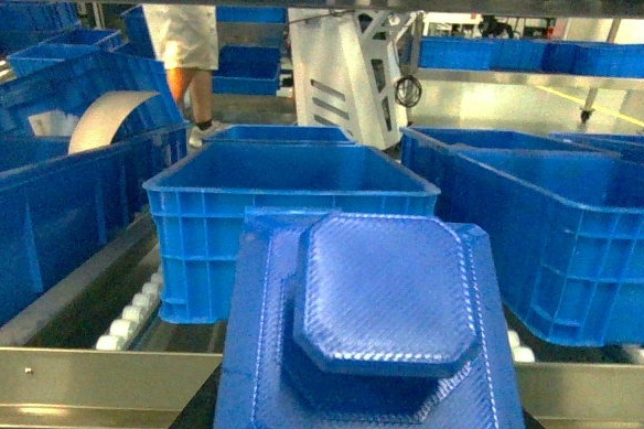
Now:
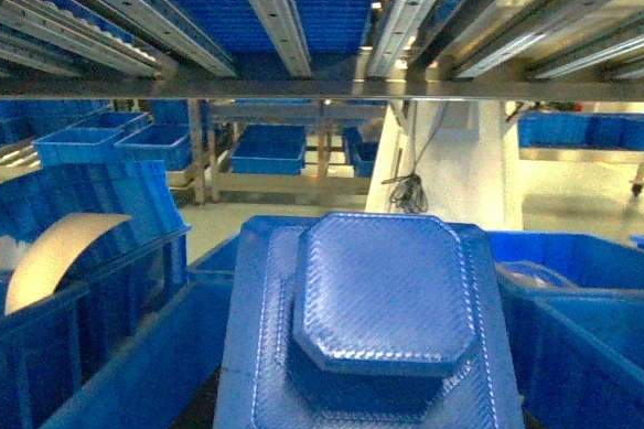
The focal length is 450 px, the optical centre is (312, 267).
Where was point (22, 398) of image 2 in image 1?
[99, 212]
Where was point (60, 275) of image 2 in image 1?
[111, 132]
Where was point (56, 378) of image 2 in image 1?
[114, 209]
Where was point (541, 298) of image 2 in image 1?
[459, 152]
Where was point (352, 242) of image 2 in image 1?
moved
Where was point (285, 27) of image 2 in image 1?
out of view
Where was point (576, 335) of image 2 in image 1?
[472, 164]
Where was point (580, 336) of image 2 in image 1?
[474, 164]
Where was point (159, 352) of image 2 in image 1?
[198, 173]
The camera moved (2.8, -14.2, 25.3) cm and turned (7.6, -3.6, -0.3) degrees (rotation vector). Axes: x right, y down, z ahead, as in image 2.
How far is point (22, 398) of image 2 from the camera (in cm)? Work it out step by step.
Same point in image 1: (99, 212)
Lens distortion: small
Corrected for the turn = (99, 212) rotated by (-7.6, 3.6, 0.3) degrees = (134, 272)
Shift in y = 272 − 398 = -126 px
Pixels from centre = 272 − 267 = 5 px
Depth = (focal length × move down − pixels from centre × move ahead) ÷ shift = (450 × (-14.2) − 5 × 25.3) ÷ (-126) = (-6390 − 126.5) ÷ (-126) = -6516.5 ÷ (-126) = 51.7 cm
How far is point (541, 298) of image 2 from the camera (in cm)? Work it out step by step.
Same point in image 1: (459, 152)
Lens distortion: small
Corrected for the turn = (459, 152) rotated by (-7.6, 3.6, 0.3) degrees = (487, 213)
Shift in y = 213 − 298 = -85 px
Pixels from centre = 213 − 267 = -54 px
Depth = (focal length × move down − pixels from centre × move ahead) ÷ shift = (450 × (-14.2) − (-54) × 25.3) ÷ (-85) = (-6390 − (-1366.2)) ÷ (-85) = -5023.8 ÷ (-85) = 59.1 cm
